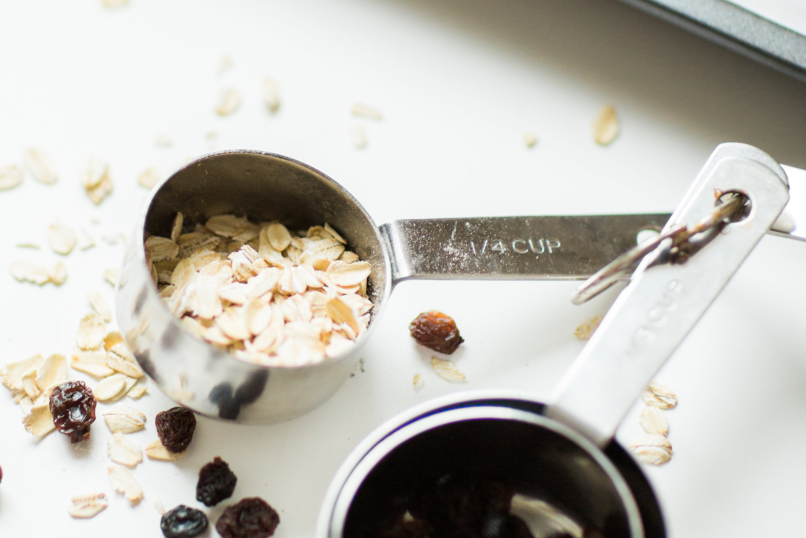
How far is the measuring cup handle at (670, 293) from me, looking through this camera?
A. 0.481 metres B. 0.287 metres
B
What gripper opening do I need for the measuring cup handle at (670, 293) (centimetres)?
1.5 centimetres
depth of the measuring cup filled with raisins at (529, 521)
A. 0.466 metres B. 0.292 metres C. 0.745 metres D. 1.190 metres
B
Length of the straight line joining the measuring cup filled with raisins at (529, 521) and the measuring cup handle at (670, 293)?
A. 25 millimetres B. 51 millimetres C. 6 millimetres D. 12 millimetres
B
